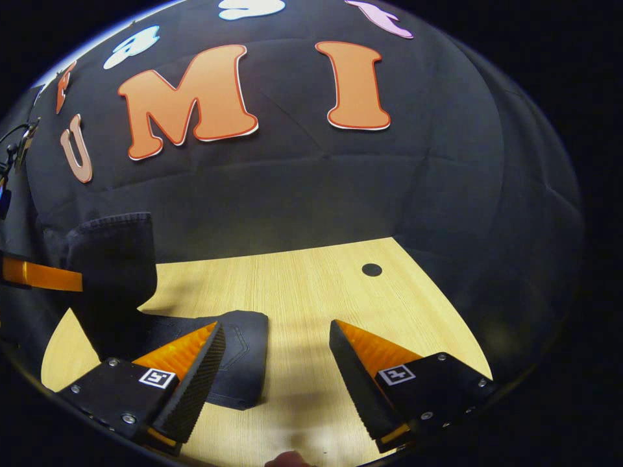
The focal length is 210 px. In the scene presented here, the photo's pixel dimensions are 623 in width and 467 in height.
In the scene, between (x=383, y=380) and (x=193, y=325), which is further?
(x=193, y=325)

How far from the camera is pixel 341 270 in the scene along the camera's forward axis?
55.1 cm

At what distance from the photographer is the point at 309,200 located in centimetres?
53.7

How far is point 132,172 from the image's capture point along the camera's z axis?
384mm

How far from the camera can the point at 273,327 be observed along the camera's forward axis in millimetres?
377

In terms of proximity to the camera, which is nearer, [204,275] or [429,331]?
[429,331]

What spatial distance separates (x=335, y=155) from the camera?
47.0 centimetres

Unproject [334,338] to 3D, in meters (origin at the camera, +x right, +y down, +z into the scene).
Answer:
(0.021, 0.089, 0.141)

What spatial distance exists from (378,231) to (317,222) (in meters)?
0.212

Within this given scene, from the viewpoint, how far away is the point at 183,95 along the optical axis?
0.986 ft

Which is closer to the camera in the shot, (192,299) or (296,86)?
(296,86)

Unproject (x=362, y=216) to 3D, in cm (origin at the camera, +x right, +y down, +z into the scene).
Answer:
(15.1, -5.7, 60.4)

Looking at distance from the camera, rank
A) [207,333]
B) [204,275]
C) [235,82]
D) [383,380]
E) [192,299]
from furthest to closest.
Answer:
[204,275] > [192,299] > [235,82] > [207,333] > [383,380]

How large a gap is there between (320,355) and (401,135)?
594 mm

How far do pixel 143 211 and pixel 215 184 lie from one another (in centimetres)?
25.8

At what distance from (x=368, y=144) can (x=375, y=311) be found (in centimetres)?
43.5

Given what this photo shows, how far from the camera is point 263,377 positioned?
0.259m

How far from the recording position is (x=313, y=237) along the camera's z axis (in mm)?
621

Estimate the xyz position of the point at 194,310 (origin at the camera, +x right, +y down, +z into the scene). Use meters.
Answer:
(-0.271, 0.210, 0.409)

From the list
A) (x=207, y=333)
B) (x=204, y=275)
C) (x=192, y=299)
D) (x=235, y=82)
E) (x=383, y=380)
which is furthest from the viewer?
(x=204, y=275)

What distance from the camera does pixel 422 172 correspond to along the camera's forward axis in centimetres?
54.3

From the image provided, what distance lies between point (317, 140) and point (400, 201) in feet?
1.074

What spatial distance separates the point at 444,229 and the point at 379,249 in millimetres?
282
